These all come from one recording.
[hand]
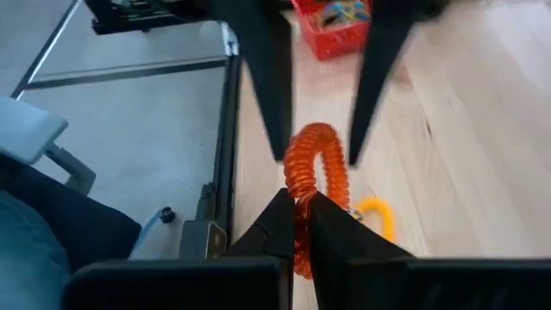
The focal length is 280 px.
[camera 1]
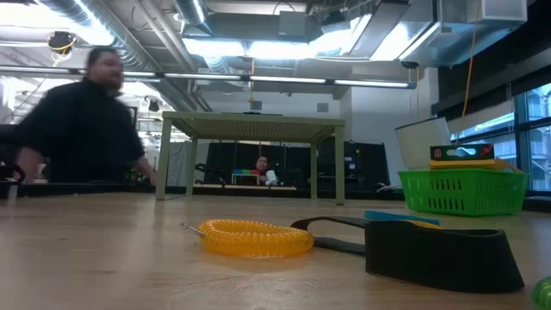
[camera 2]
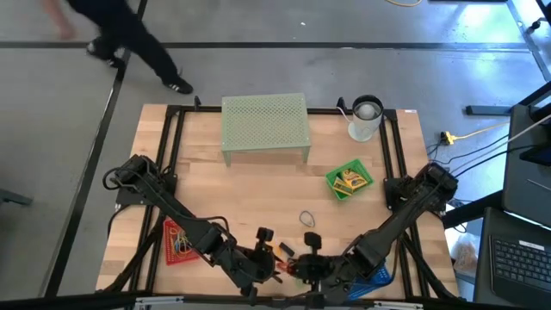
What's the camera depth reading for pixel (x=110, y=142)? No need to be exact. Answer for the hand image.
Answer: 149 cm
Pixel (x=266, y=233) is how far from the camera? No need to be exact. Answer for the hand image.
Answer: 7 cm
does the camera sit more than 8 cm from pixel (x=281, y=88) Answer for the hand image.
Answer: Yes
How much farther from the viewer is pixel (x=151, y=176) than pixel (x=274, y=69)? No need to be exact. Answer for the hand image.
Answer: 123 cm
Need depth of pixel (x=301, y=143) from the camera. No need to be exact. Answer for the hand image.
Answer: 11 cm
